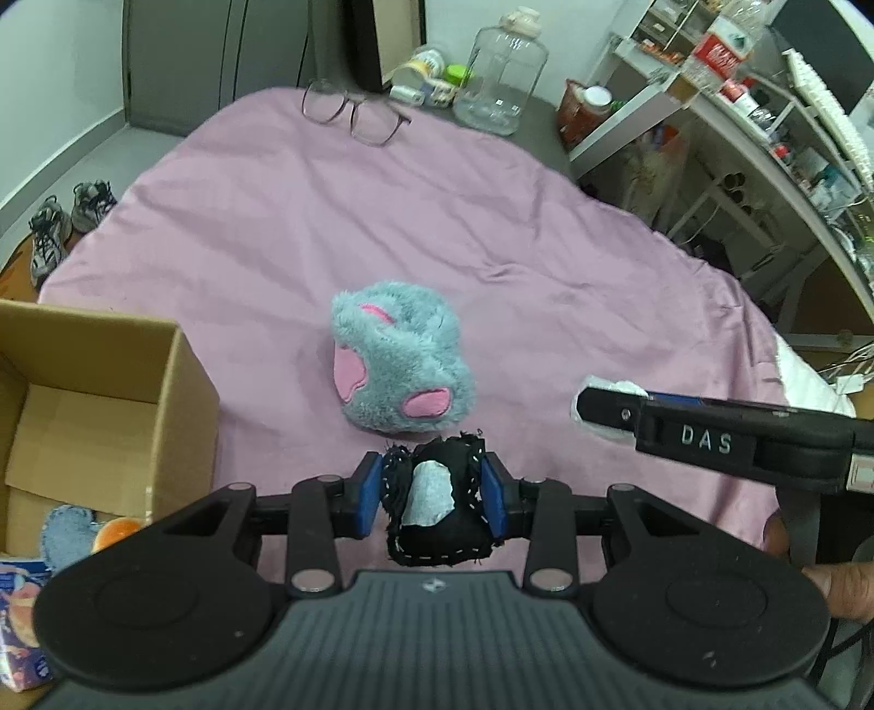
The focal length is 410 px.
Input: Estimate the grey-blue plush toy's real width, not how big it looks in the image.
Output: roughly 7.5 centimetres
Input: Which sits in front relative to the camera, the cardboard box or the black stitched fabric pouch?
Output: the black stitched fabric pouch
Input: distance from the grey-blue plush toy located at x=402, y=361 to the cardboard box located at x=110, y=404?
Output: roughly 18.2 centimetres
